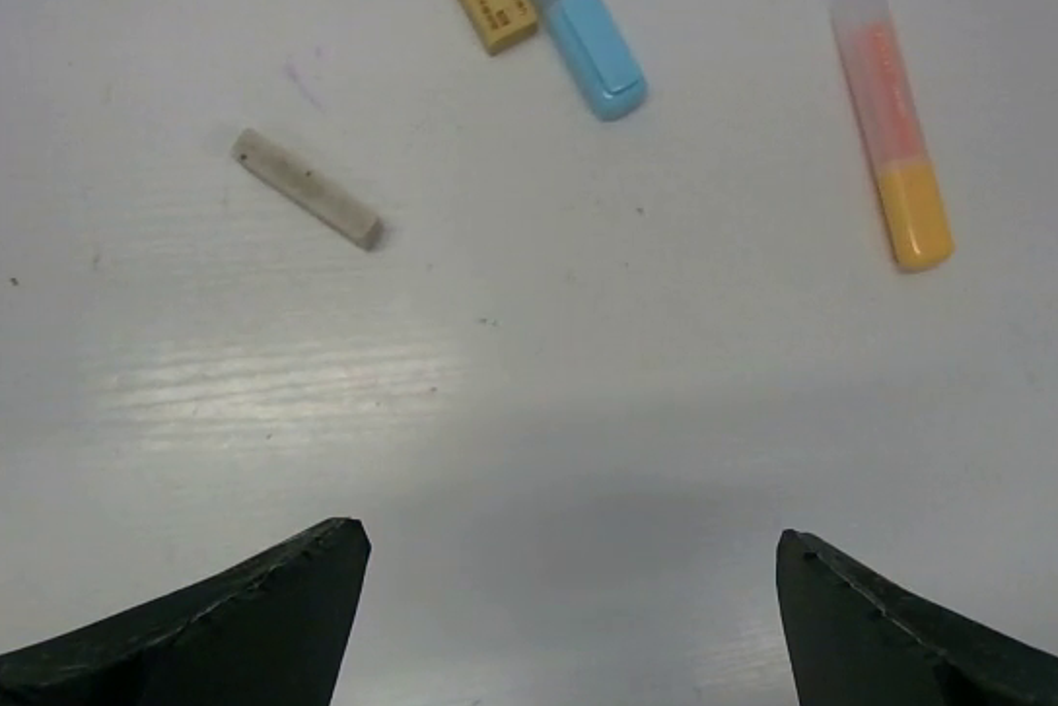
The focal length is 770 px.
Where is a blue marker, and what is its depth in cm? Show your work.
Position in the image: (582, 26)
Edges: (564, 56), (617, 27)
Size in pixels = sqrt((617 - 564)^2 + (56 - 27)^2) = 60 px
True size: about 2.3 cm
Distance from the camera = focal length * true size / size in pixels = 770 * 2.3 / 60 = 29.5 cm
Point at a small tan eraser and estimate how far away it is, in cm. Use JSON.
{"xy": [267, 158], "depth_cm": 27.8}
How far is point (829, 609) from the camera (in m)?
0.12
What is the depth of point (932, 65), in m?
0.33
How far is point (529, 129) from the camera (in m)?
0.30
